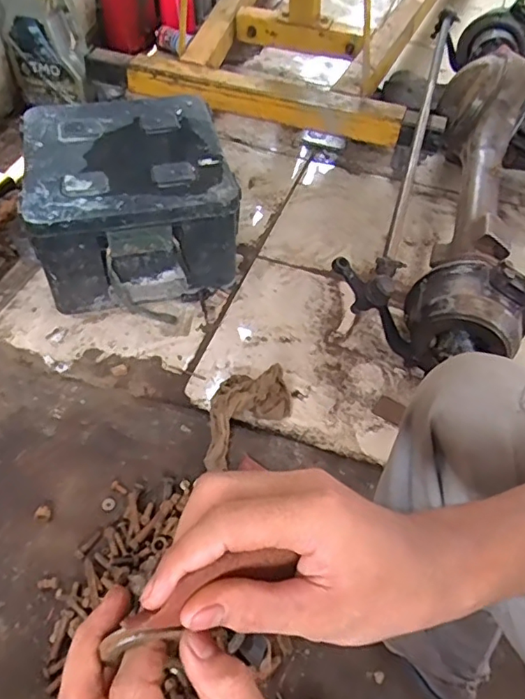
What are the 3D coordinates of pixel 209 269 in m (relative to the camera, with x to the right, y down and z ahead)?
(-0.105, -0.158, 1.074)

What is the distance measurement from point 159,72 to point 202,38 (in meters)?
0.24

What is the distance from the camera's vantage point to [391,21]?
4.708 ft

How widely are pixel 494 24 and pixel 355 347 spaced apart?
0.87 metres

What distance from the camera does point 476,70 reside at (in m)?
1.21

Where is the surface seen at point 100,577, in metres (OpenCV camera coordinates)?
(-0.220, 0.308, 0.737)

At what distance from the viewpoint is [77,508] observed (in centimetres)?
80.4

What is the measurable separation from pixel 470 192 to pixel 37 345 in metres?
0.88

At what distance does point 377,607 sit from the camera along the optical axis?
0.23 meters

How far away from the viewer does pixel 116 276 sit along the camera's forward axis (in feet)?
3.41

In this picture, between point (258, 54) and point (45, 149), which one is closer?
point (45, 149)

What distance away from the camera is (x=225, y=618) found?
0.715ft

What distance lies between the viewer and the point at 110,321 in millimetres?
1054

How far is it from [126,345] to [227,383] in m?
0.22

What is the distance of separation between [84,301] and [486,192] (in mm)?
791

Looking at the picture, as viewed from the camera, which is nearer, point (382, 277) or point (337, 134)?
point (382, 277)

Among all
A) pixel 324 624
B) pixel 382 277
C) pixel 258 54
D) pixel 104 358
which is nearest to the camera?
pixel 324 624

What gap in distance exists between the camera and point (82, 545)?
2.535ft

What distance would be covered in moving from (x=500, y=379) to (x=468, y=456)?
0.06 metres

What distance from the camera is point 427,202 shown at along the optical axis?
1.32 metres

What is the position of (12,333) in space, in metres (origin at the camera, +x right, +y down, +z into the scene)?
(-0.472, -0.031, 1.028)

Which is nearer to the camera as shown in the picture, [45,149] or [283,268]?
[45,149]

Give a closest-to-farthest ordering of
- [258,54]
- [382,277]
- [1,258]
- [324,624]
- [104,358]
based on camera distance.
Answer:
[324,624] → [382,277] → [104,358] → [1,258] → [258,54]
